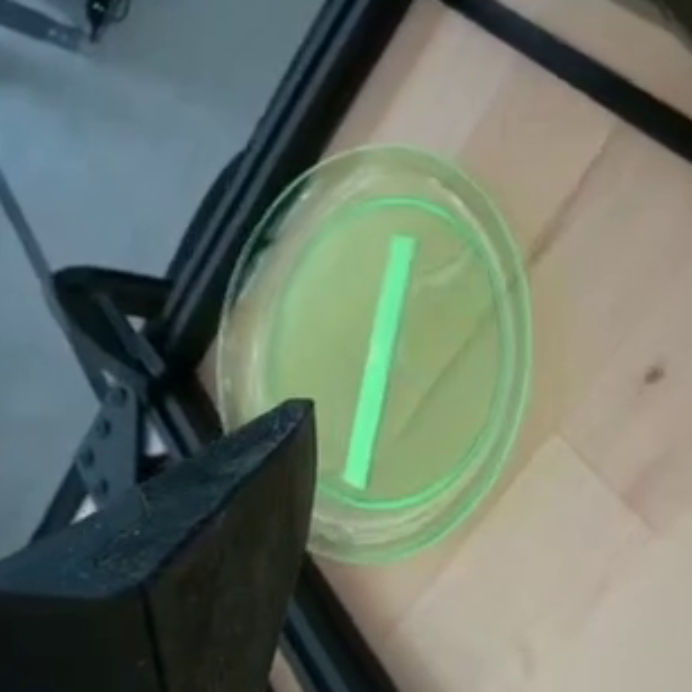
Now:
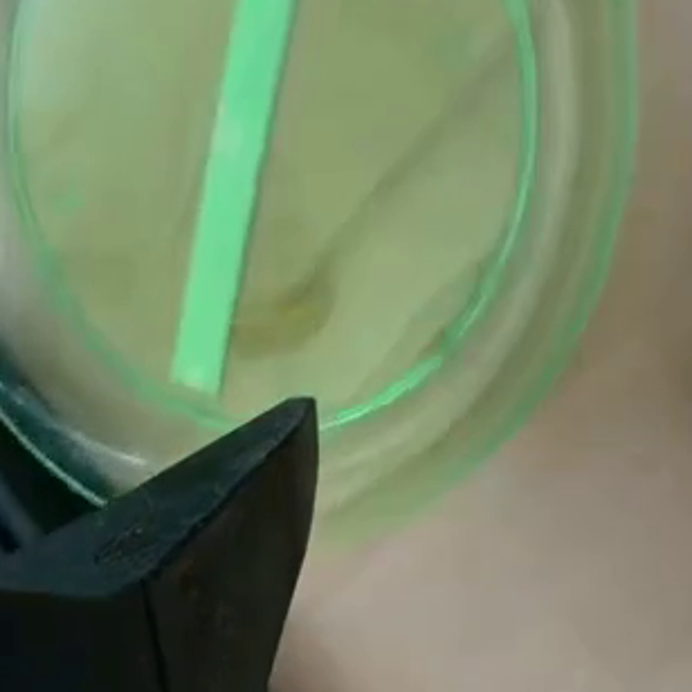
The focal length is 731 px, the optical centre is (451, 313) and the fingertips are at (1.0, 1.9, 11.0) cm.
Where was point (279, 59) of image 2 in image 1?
[398, 317]
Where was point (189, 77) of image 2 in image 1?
[359, 327]
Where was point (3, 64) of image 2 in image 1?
[275, 323]
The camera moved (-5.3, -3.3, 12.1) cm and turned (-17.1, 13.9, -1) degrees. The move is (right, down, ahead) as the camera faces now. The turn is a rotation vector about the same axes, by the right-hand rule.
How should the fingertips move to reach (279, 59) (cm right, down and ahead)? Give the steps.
Match in image 1: (398, 317)
Lens distortion: small
Corrected for the turn = (398, 317) rotated by (17.1, -13.9, 1) degrees = (207, 83)
Shift in x = 207 - 279 = -72 px
Pixels from centre = 207 - 451 = -244 px
Depth = (focal length * move right - pixels from centre * move ahead) / shift = (731 * (-5.3) - (-244) * 12.1) / (-72) = (-3874.3 - (-2952.4)) / (-72) = -921.9 / (-72) = 12.8 cm
Right of the camera = (x - centre x) * depth / focal length = (279 - 451) * 12.8 / 731 = -3.0 cm
Down from the camera = (y - centre y) * depth / focal length = (59 - 313) * 12.8 / 731 = -4.4 cm
From the fingertips = (right, down, depth) - fingertips = (-3.0, -4.4, 12.8) - (1.0, 1.9, 11.0) = (-4.0, -6.3, 1.8) cm
Between the fingers? no
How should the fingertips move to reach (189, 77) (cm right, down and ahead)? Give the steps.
Match in image 1: (359, 327)
Lens distortion: small
Corrected for the turn = (359, 327) rotated by (17.1, -13.9, 1) degrees = (162, 92)
Shift in x = 162 - 189 = -27 px
Pixels from centre = 162 - 451 = -289 px
Depth = (focal length * move right - pixels from centre * move ahead) / shift = (731 * (-5.3) - (-289) * 12.1) / (-27) = (-3874.3 - (-3496.9)) / (-27) = -377.4 / (-27) = 14.0 cm
Right of the camera = (x - centre x) * depth / focal length = (189 - 451) * 14.0 / 731 = -5.0 cm
Down from the camera = (y - centre y) * depth / focal length = (77 - 313) * 14.0 / 731 = -4.5 cm
From the fingertips = (right, down, depth) - fingertips = (-5.0, -4.5, 14.0) - (1.0, 1.9, 11.0) = (-6.0, -6.4, 3.0) cm
Between the fingers? no
